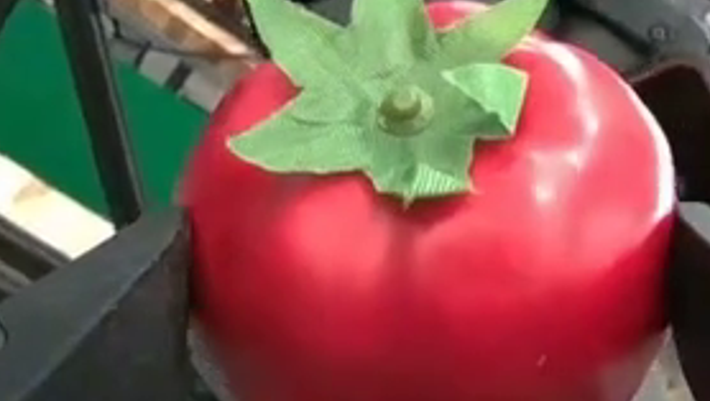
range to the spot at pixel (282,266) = 9.7 cm.
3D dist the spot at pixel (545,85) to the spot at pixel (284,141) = 3.2 cm.
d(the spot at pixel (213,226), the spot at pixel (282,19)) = 2.9 cm.
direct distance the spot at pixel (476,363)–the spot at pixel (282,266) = 2.4 cm.
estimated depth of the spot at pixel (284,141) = 10.0 cm.
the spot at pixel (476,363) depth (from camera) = 9.3 cm.
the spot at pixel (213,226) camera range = 10.3 cm.
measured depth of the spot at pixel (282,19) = 10.9 cm.
